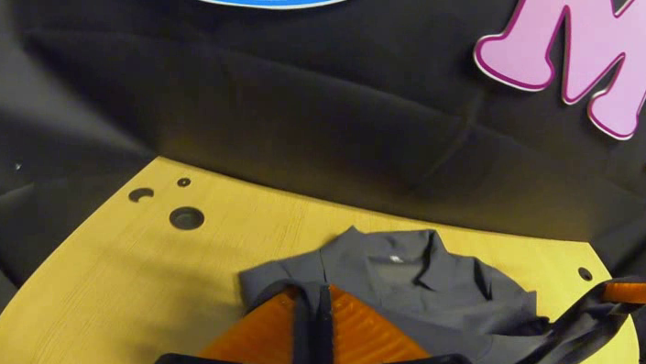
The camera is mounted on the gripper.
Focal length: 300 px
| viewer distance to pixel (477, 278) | 40.9 cm |
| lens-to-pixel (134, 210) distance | 38.4 cm |
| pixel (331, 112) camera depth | 34.4 cm |
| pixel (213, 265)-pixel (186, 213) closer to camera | pixel (213, 265) |
